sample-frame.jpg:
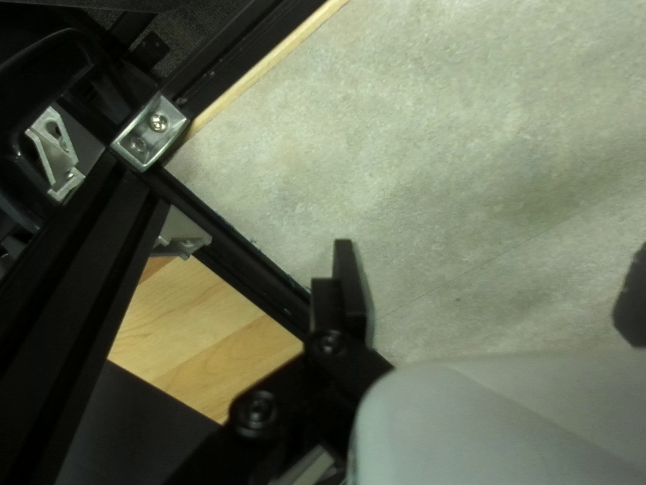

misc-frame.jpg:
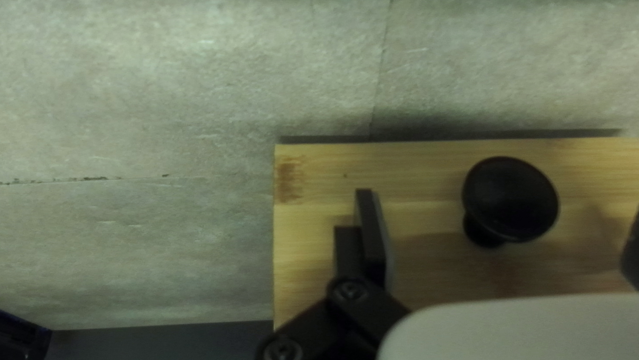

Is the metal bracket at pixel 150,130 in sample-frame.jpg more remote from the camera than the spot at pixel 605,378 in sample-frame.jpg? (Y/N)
Y
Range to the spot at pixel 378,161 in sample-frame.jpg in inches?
9.8
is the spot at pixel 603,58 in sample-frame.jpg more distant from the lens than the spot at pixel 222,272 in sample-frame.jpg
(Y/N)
N
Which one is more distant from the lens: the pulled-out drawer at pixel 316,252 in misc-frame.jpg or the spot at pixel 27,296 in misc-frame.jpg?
spot at pixel 27,296 in misc-frame.jpg
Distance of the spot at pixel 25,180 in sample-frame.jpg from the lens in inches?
9.0
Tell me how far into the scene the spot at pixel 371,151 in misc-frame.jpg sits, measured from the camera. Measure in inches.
7.1
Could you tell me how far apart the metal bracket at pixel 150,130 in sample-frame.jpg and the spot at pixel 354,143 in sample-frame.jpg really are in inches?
3.9
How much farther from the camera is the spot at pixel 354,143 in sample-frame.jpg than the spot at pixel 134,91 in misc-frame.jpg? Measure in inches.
3.1
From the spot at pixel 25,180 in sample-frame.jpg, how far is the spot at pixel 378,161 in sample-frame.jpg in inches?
7.0
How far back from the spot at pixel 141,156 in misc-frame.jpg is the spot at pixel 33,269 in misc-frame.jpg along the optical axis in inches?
4.6
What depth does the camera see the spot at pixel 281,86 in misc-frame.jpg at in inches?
6.5
